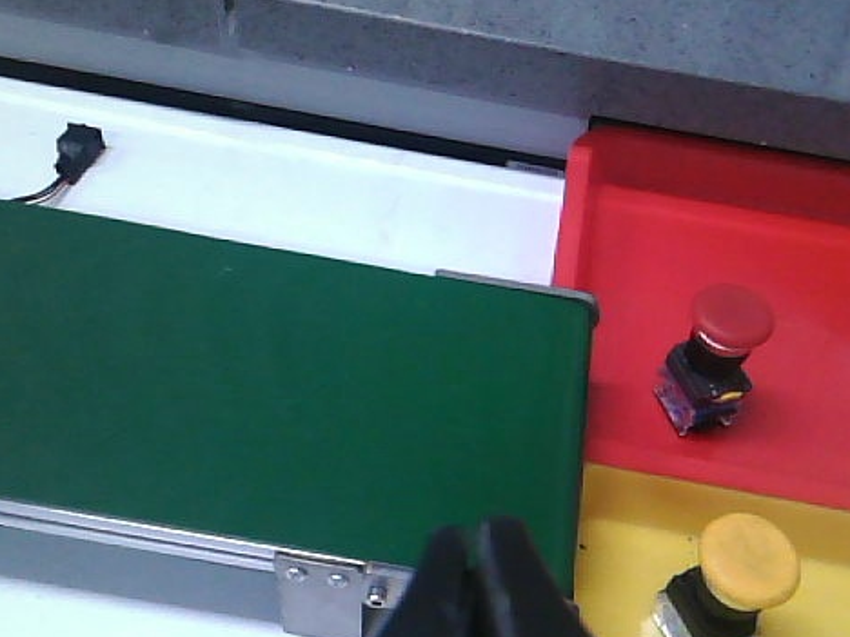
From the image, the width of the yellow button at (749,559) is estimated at four centimetres.
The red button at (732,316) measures four centimetres across.
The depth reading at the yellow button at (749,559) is thirty-four centimetres.
